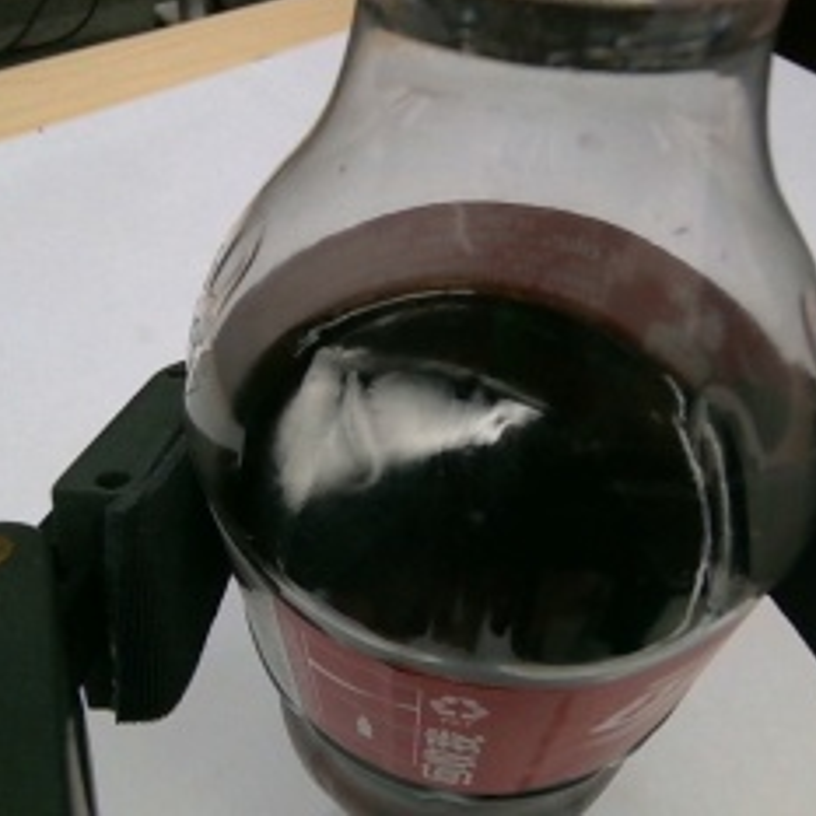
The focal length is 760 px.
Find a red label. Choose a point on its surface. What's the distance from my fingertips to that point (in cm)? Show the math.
Where the fingertips would meet: at (492, 446), depth ≈ 11.4 cm
Red label: at (471, 737), depth ≈ 7.7 cm
Ahead = object depth − fingertip depth = 7.7 − 11.4 = -3.7 cm
Right of the fingertips ≈ -0.5 cm
Down from the fingertips ≈ 2.7 cm
Straight-line distance = √(ahead² + right² + down²) = √((-3.7)² + (-0.5)² + 2.7²) = 4.6 cm
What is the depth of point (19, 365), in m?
0.259
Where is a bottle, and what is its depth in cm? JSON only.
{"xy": [516, 393], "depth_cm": 6.4}
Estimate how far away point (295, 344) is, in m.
0.070
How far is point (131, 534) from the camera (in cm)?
7.2
